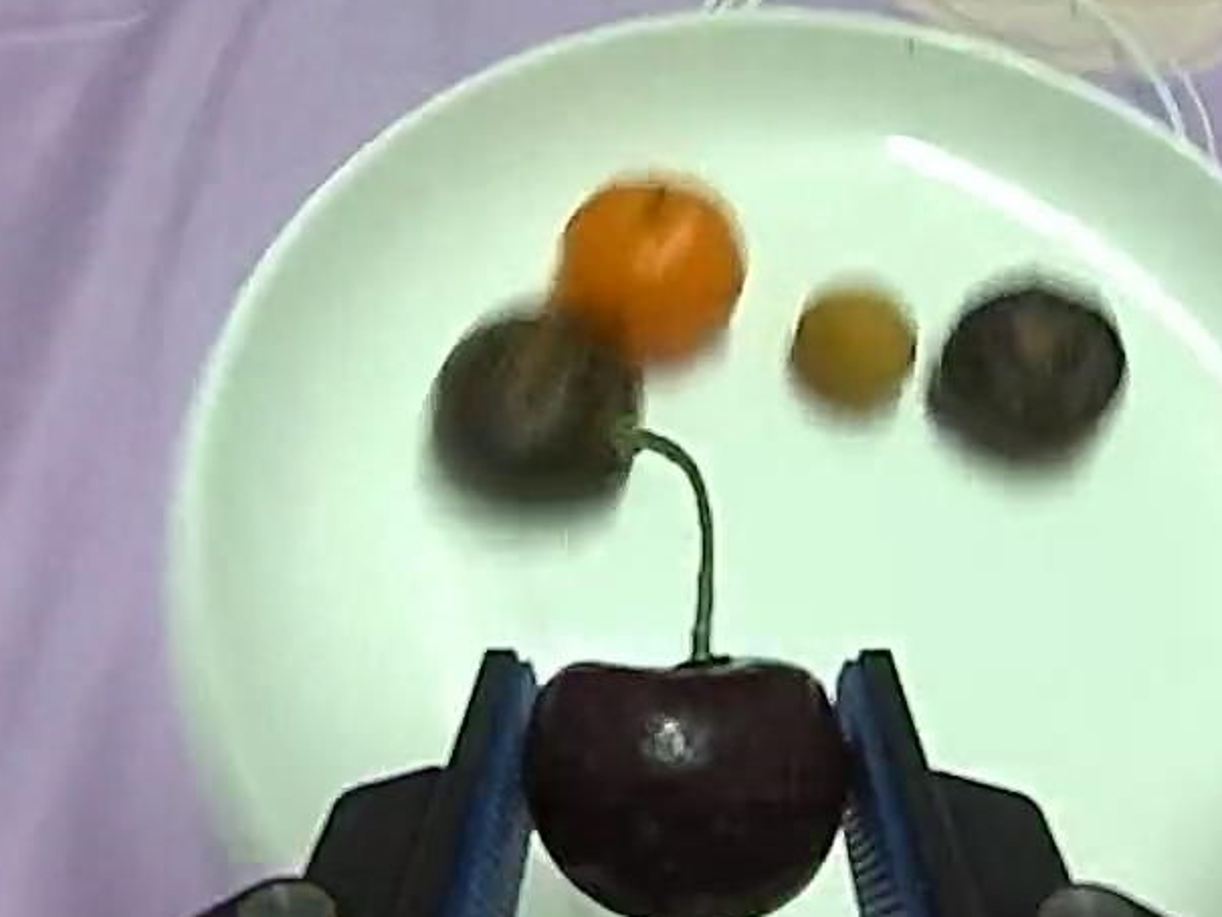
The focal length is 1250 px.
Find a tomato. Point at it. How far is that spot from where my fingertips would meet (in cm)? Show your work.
Where the fingertips would meet: pixel (678, 692), depth ≈ 13.1 cm
Tomato: pixel (653, 265), depth ≈ 24.4 cm
Forward = object depth - fingertip depth = 24.4 - 13.1 = 11.3 cm
Right of the fingertips ≈ -0.5 cm
Down from the fingertips ≈ -5.5 cm
Straight-line distance = sqrt(forward^2 + right^2 + down^2) = sqrt(11.3^2 + (-0.5)^2 + (-5.5)^2) = 12.6 cm
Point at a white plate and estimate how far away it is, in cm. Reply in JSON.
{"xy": [1212, 639], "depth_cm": 23.9}
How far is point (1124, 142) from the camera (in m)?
0.286
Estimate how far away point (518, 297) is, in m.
0.262
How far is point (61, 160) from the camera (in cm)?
28.3
